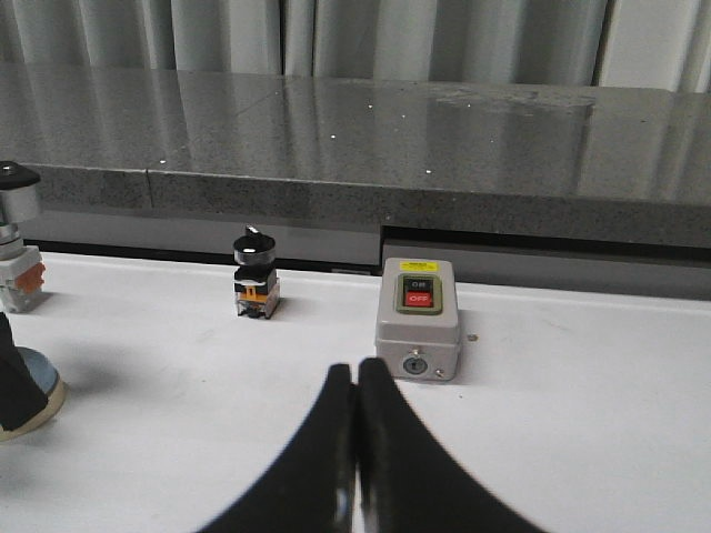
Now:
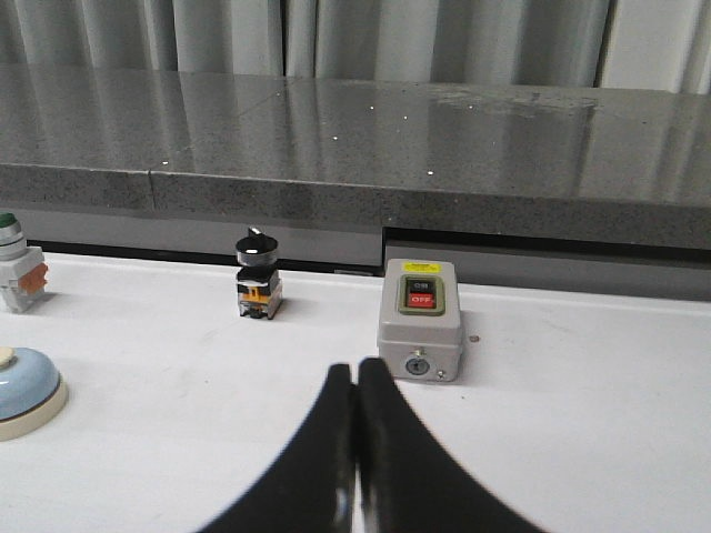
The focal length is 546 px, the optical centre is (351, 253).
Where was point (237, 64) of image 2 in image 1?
[235, 63]
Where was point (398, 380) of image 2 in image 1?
[397, 379]
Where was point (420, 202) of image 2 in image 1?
[418, 201]
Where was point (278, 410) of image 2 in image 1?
[276, 409]
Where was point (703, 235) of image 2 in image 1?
[702, 234]
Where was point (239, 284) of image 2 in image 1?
[236, 284]
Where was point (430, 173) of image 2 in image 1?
[428, 172]
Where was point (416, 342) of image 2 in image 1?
[413, 341]
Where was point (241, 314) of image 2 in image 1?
[239, 314]
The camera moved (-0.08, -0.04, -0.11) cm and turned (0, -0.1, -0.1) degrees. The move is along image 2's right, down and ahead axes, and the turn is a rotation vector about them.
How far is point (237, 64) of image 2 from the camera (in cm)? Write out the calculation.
Same point in image 1: (235, 63)
Lens distortion: small
With the camera's turn undone = (235, 63) rotated by (0, 0.1, 0.1) degrees = (236, 63)
Disparity in x = 236 − 237 = -1 px, too small to triangulate
Estimated depth ≈ 109.4 cm
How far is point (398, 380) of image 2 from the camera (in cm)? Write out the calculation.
Same point in image 1: (397, 379)
Lens distortion: small
With the camera's turn undone = (397, 379) rotated by (0, 0.1, 0.1) degrees = (398, 379)
Disparity in y = 379 − 380 = -1 px, too small to triangulate
Estimated depth ≈ 39.9 cm
